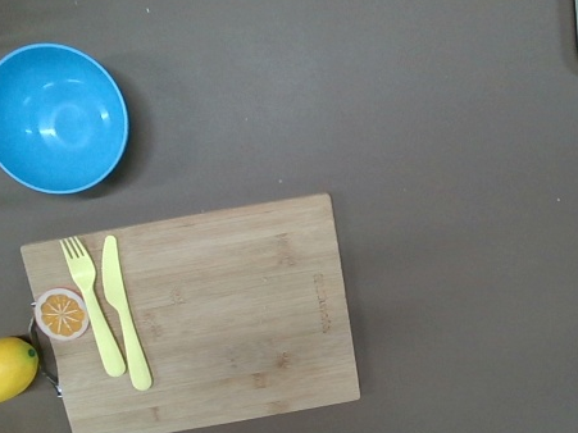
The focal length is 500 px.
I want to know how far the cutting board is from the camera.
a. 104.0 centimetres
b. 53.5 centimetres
b.

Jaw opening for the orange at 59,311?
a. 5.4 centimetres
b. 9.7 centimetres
a.

